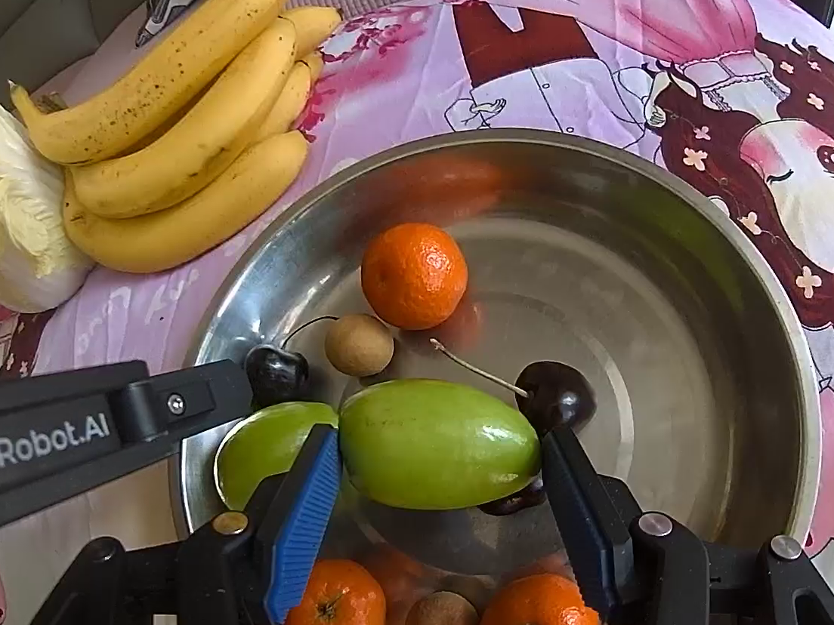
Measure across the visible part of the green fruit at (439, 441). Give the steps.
Physical size ≈ 3.5 cm
Edges: (439, 380), (439, 509)
Apparent size = 509 - 380 = 129 px
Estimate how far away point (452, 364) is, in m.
0.182
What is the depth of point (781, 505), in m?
0.105
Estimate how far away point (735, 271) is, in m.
0.139
